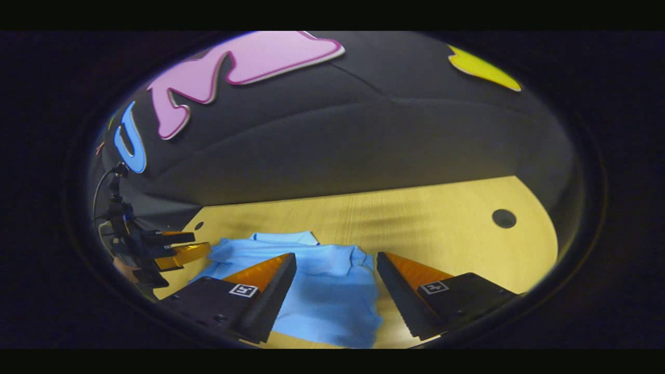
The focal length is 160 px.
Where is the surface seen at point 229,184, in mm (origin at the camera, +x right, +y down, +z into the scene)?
(-272, -45, 345)

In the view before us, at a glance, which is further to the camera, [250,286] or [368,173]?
[368,173]

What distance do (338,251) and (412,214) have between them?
0.158m

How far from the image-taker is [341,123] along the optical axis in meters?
0.202

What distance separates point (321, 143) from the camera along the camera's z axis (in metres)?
0.238

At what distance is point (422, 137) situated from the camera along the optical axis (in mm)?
207

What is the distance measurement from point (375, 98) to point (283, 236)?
325 millimetres

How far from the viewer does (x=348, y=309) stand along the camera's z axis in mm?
161

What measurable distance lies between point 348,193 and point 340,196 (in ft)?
0.074

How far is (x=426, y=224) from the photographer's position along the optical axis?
0.789 feet

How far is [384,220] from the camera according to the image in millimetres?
281

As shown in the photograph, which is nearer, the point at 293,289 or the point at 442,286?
the point at 442,286

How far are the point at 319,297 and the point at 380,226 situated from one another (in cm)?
17.4

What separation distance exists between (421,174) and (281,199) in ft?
1.158

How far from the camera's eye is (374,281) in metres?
0.192

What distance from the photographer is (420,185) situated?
1.055 ft

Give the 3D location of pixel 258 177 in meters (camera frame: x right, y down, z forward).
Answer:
(-0.166, -0.056, 0.319)

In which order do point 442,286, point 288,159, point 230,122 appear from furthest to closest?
point 288,159
point 230,122
point 442,286

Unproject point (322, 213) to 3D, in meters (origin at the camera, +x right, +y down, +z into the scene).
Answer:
(-0.022, 0.034, 0.346)

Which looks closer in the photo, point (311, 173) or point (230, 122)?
point (230, 122)

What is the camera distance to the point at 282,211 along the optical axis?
0.390m

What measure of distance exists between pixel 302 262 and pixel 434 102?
0.365m

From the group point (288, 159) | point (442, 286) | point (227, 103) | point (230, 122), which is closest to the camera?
point (442, 286)
